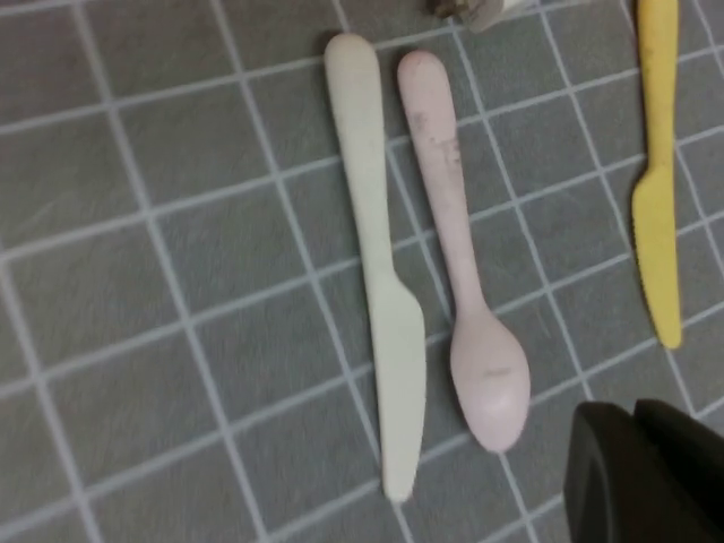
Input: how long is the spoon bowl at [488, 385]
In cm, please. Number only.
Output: 5.3
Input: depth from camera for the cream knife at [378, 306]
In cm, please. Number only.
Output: 26.2
